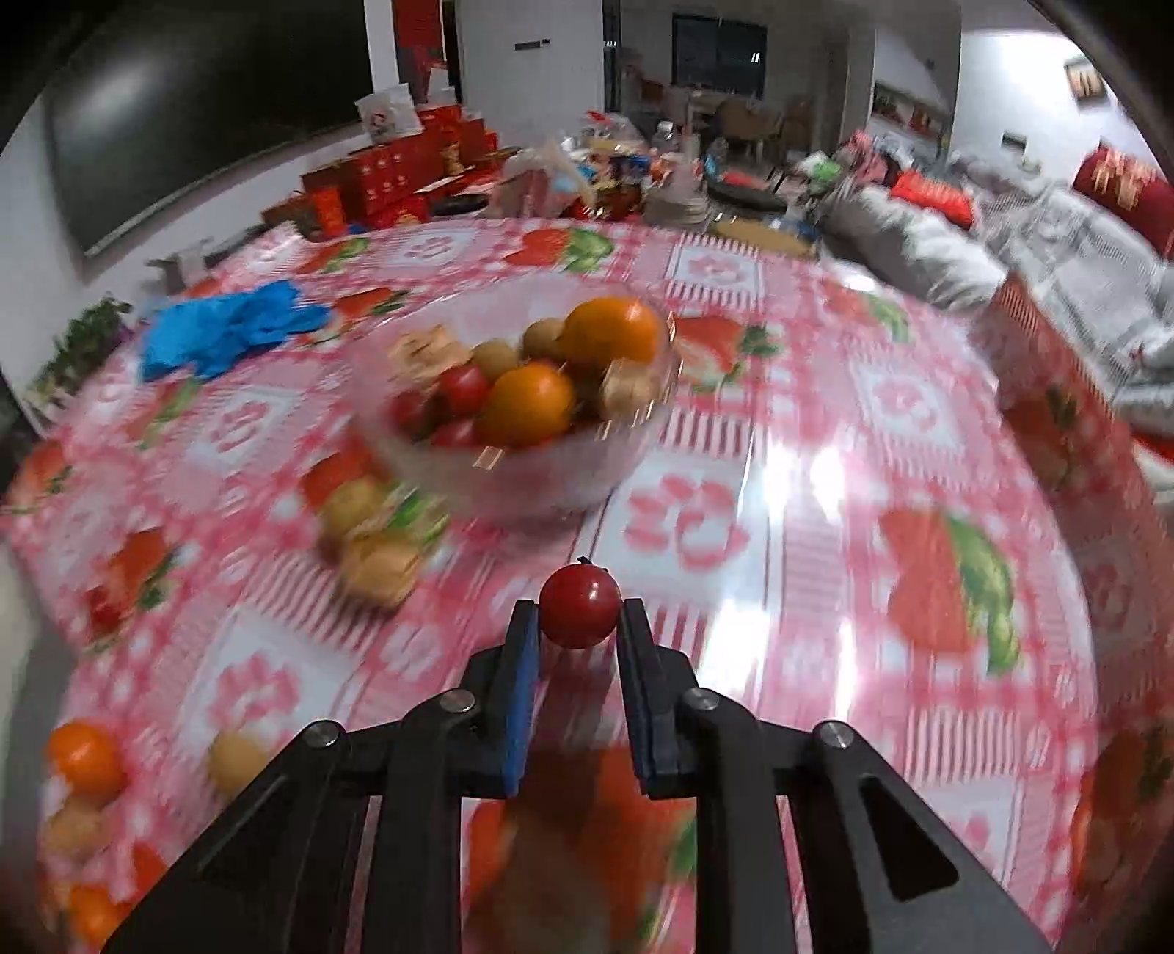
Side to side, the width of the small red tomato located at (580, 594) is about 0.9 inches.
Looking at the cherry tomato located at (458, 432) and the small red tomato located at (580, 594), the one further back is the cherry tomato.
